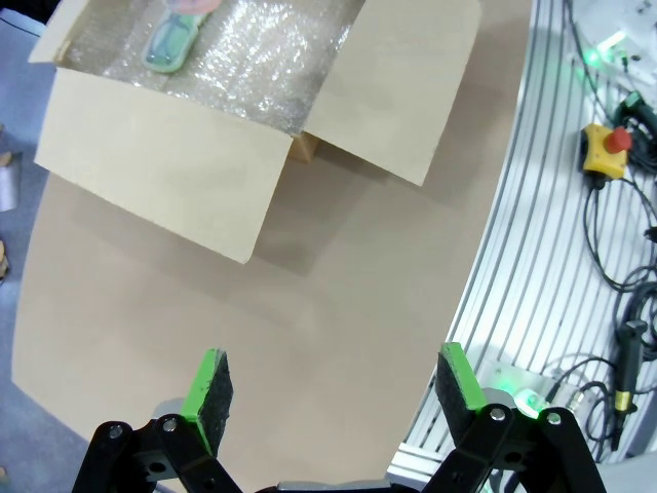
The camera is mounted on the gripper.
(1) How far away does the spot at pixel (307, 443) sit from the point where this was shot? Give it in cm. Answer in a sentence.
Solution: The estimated depth of the spot at pixel (307, 443) from the camera is 40.7 cm.
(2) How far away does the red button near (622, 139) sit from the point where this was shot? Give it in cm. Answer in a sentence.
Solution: The estimated depth of the red button near (622, 139) from the camera is 43.7 cm.
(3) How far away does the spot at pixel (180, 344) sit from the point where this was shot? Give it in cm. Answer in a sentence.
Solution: The estimated depth of the spot at pixel (180, 344) from the camera is 41.9 cm.
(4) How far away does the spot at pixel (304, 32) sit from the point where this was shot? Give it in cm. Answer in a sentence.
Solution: The estimated depth of the spot at pixel (304, 32) from the camera is 41.4 cm.
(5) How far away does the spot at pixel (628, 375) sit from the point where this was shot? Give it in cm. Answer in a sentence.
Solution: The estimated depth of the spot at pixel (628, 375) from the camera is 47.2 cm.
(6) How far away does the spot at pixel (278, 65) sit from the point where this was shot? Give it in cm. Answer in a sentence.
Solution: The estimated depth of the spot at pixel (278, 65) from the camera is 41.3 cm.
